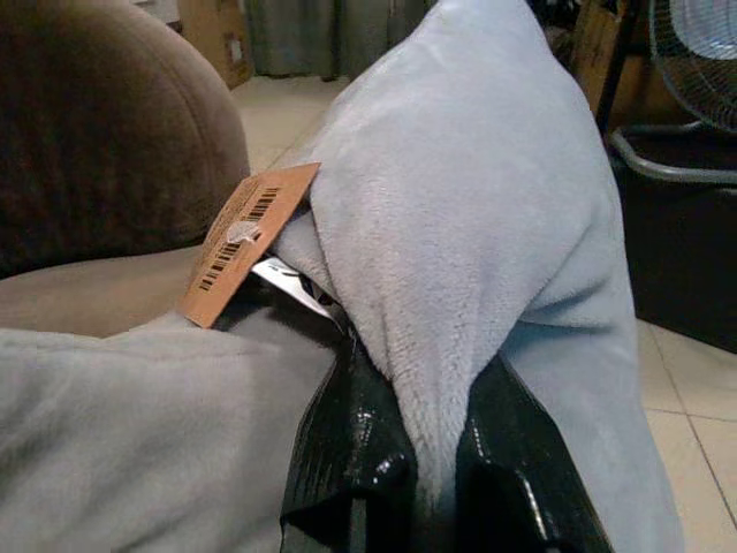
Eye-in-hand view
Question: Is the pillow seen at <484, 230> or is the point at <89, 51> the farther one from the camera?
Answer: The point at <89, 51>.

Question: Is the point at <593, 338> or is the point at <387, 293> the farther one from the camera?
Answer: The point at <593, 338>.

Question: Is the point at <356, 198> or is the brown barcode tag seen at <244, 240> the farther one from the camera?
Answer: The brown barcode tag seen at <244, 240>.

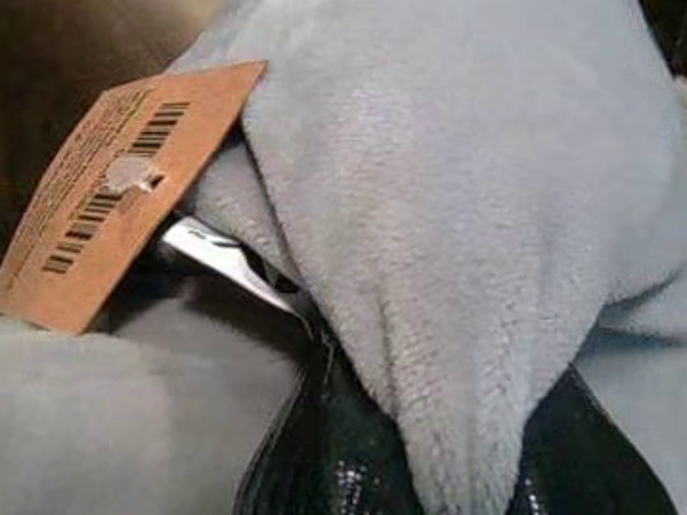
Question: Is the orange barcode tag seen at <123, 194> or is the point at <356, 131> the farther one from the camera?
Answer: The orange barcode tag seen at <123, 194>.

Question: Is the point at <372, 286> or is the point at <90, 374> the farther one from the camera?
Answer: The point at <90, 374>.

